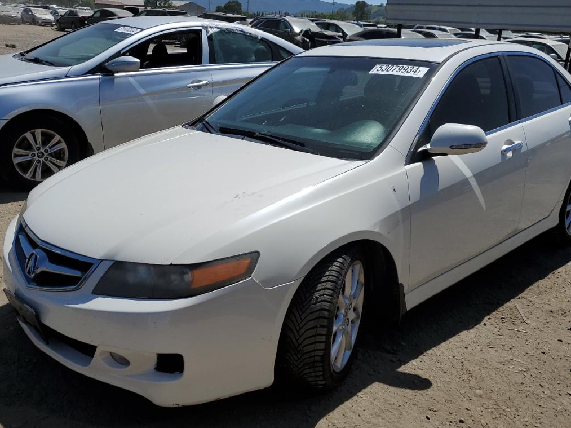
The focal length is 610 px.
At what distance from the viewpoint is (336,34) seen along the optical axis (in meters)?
22.7

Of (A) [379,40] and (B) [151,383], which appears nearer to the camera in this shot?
(B) [151,383]

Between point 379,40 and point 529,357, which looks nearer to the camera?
point 529,357

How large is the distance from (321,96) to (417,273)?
121cm

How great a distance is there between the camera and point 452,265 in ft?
11.1

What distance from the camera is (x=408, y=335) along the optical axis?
3414mm

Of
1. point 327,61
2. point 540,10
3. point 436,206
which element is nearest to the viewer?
point 436,206

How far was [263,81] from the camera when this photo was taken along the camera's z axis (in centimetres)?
407

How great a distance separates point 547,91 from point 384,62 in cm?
145

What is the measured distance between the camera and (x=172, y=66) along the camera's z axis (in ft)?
20.4

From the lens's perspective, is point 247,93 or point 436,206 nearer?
point 436,206

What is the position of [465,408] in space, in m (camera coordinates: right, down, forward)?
(0.84, 0.91, 2.80)

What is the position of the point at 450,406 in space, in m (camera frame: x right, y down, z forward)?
(0.77, 0.90, 2.80)

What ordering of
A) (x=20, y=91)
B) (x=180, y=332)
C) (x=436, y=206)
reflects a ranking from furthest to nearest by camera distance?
(x=20, y=91), (x=436, y=206), (x=180, y=332)

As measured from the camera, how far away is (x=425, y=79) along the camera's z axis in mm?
3331

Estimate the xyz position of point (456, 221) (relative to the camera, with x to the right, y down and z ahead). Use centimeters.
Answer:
(93, 4, 326)

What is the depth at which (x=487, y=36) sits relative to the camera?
23.6 m

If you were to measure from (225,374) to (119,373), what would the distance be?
410 mm

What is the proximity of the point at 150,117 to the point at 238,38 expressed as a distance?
1.44 m

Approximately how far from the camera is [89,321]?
7.63 feet

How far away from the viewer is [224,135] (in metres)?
3.52

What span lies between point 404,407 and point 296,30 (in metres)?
20.9

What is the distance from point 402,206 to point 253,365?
1056 mm
